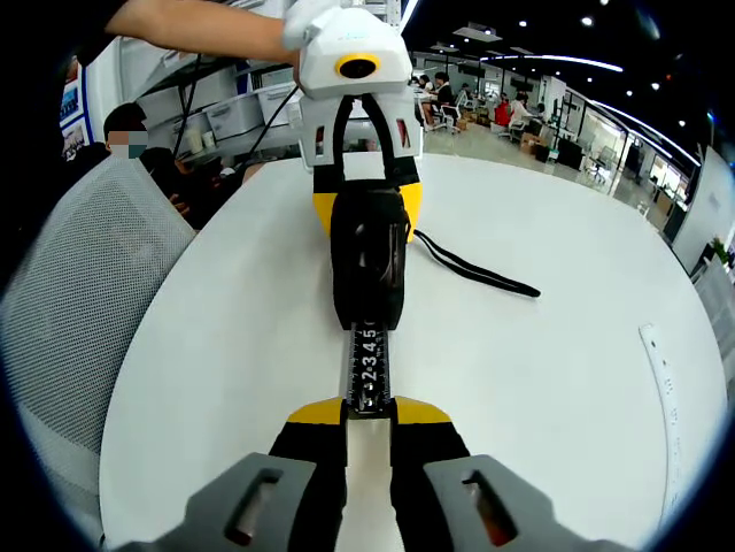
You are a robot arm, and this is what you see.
The estimated depth of the narrow numbered blade at pixel (368,366) from the camera is 13.1 centimeters.
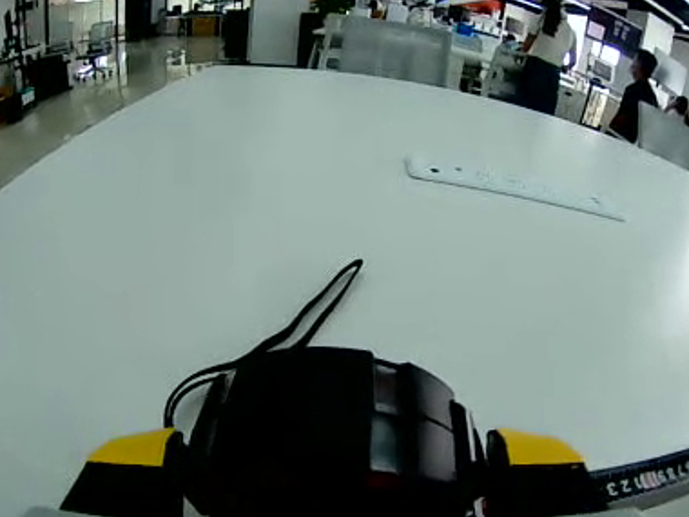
The estimated depth of the surface at (396,265) from the camera is 26.0 centimeters.
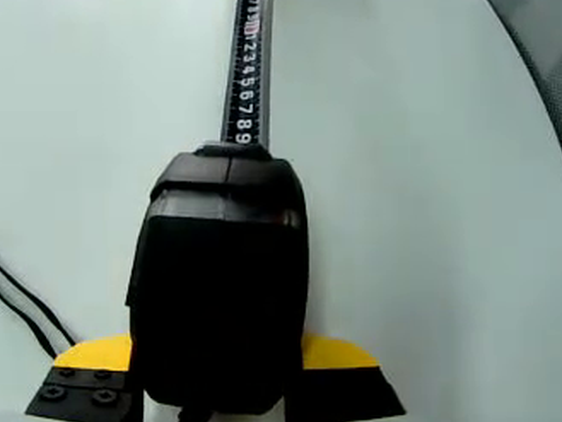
The estimated depth of the tape measure at pixel (217,260) from the camera is 8.0 centimeters.
